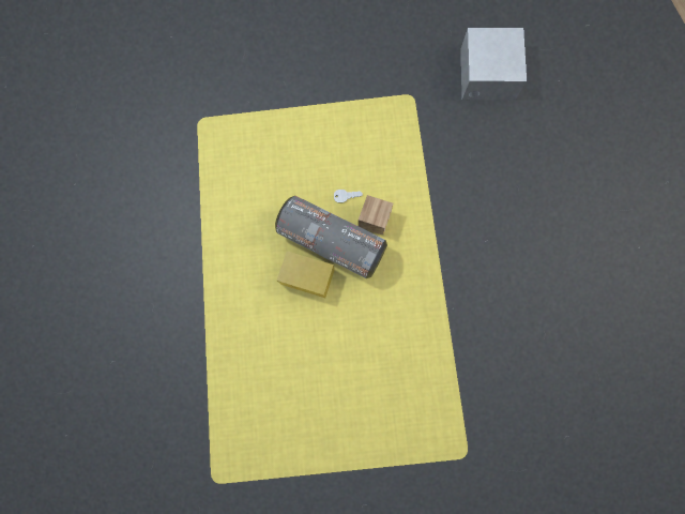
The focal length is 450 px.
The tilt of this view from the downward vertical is 12°.
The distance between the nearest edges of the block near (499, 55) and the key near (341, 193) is 7.6 inches.
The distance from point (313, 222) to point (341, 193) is 3.2 inches.
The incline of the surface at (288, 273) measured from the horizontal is 0°.
